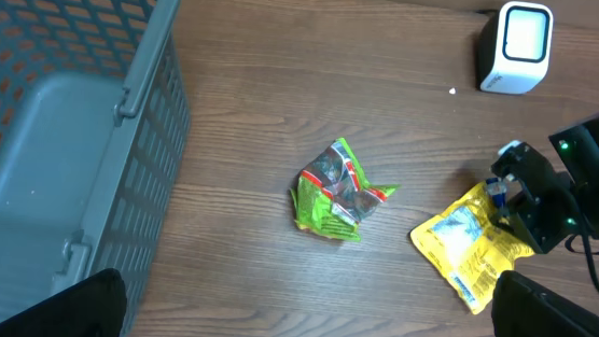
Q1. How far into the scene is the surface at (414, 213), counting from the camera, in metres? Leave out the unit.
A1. 0.526

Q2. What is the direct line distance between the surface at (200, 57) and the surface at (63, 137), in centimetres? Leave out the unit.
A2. 23.9

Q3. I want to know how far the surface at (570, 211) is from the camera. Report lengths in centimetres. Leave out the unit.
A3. 38.5

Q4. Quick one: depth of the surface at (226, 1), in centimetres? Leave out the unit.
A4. 60.7

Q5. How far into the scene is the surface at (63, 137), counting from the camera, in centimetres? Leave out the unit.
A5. 51.8

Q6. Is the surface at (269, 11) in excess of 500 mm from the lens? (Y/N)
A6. Y

